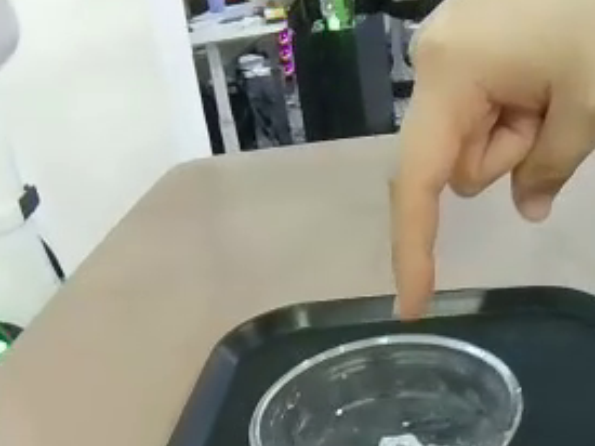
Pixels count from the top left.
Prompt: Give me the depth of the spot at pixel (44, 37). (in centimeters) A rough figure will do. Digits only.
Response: 184

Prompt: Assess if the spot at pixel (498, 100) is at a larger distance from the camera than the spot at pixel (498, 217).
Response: no

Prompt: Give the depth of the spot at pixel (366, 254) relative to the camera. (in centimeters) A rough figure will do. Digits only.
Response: 62

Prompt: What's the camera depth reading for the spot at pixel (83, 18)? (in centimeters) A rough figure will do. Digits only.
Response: 182

